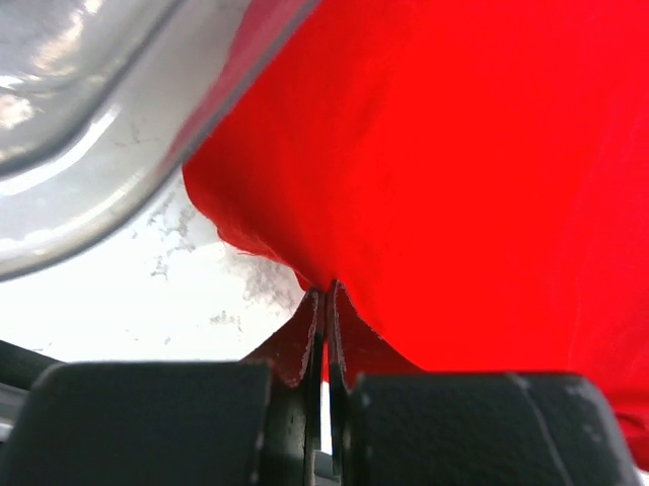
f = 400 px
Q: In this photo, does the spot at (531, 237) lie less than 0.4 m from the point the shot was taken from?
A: yes
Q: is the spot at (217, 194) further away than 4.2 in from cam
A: yes
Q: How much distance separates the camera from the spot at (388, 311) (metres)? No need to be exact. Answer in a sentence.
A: The z-distance from the camera to the spot at (388, 311) is 0.22 m.
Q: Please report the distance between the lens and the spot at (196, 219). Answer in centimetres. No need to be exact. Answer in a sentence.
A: Relative to the camera, the spot at (196, 219) sits at a depth of 16 cm.
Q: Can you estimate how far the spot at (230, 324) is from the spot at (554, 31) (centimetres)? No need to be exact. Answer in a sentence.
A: The direct distance between the spot at (554, 31) and the spot at (230, 324) works out to 21 cm.
